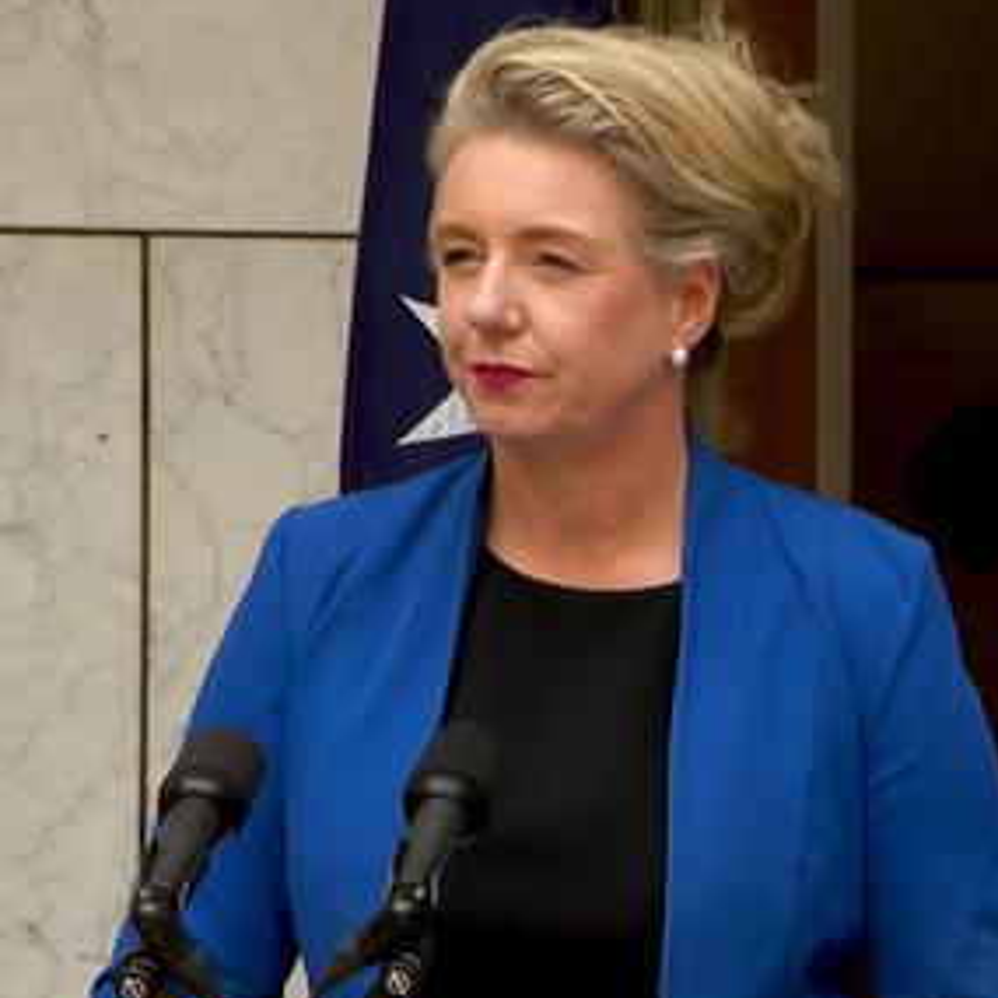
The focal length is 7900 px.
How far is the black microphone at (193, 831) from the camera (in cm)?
525.4
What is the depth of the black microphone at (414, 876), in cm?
525.4
